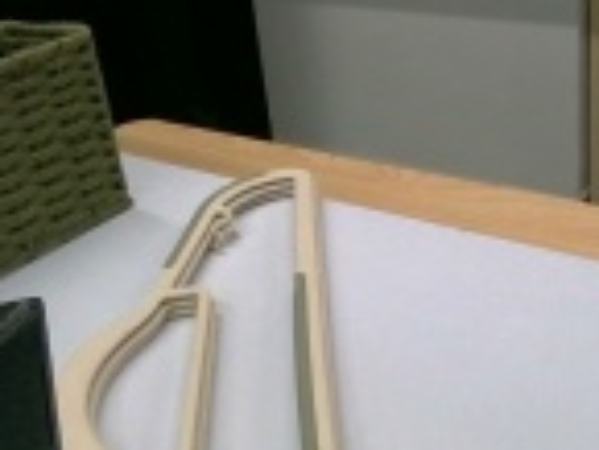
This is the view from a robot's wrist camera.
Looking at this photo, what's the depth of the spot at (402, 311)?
17.9 in
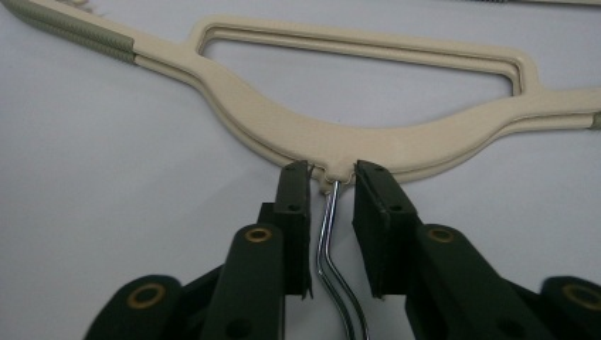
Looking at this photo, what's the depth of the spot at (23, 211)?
4.7 in
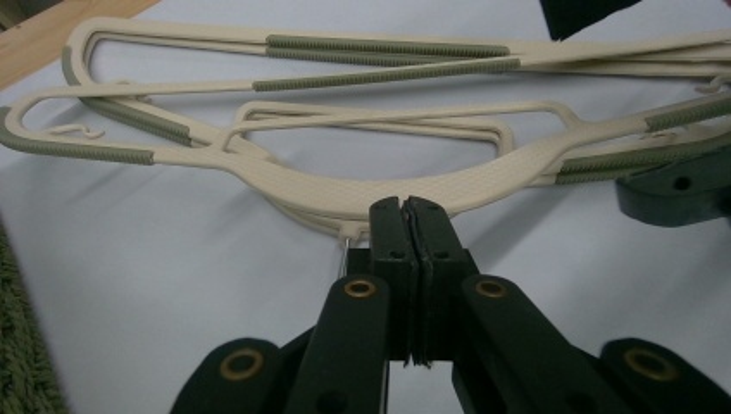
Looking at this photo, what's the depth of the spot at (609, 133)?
5.8 in
